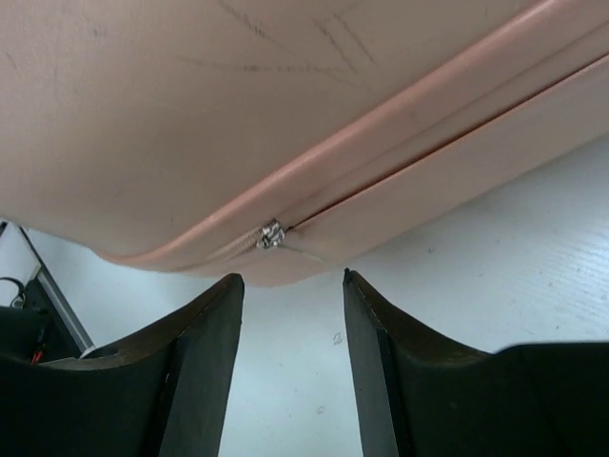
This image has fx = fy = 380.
Operator: Is the separation between pixel (240, 135) and the camera under 150 millimetres? (Y/N)
Robot: Y.
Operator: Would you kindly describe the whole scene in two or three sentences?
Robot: A large pinkish-tan object with a smooth, scuffed surface and a seam along its side rests on a pale surface, with a small shiny metal piece on the seam. Two dark gripper fingers reach in from the bottom of the view, open and apart. At the left edge there are some dark items that are hard to make out.
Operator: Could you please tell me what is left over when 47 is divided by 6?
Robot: A remainder of 5
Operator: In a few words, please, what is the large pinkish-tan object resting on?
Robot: A pale, whitish surface
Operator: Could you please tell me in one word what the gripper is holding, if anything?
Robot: Nothing
Operator: Are the camera and pixel (215, 344) less than 200 millimetres apart? (Y/N)
Robot: Y.
Operator: Compared with pixel (383, 281), is the metal zipper slider near (271, 235) closer to the camera? (Y/N)
Robot: Y.
